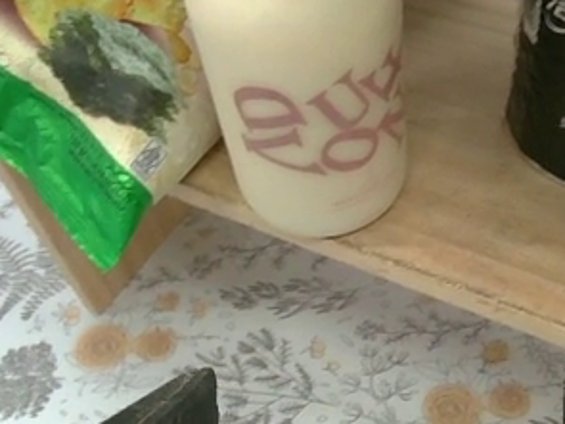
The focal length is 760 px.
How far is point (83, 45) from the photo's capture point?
341mm

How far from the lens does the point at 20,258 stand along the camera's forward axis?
2.119ft

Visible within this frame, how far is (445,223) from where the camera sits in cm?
33.1

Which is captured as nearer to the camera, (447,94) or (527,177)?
(527,177)

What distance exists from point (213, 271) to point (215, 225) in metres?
0.048

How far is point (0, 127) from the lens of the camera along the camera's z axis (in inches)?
14.62

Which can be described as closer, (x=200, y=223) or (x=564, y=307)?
(x=564, y=307)

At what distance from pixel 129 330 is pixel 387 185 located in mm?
320

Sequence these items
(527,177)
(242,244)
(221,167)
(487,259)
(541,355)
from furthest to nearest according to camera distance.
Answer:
(242,244)
(541,355)
(221,167)
(527,177)
(487,259)

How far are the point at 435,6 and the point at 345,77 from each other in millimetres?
192

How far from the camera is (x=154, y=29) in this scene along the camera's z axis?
33.8 centimetres

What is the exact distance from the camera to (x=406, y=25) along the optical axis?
427mm

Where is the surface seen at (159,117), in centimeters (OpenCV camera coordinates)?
(-5.1, -3.9, 33.7)

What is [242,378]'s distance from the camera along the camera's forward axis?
53.9 centimetres

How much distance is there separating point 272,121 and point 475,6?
0.674ft

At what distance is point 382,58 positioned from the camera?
0.907 ft

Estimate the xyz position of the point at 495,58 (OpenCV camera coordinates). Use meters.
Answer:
(0.113, -0.082, 0.398)

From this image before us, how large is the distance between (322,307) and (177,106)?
0.876ft

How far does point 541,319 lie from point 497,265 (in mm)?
31

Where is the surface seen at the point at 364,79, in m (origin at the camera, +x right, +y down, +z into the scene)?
(0.030, -0.047, 0.274)

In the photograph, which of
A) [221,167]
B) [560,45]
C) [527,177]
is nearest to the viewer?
[560,45]

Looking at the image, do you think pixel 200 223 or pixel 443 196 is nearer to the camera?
pixel 443 196

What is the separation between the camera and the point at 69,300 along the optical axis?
2.000ft
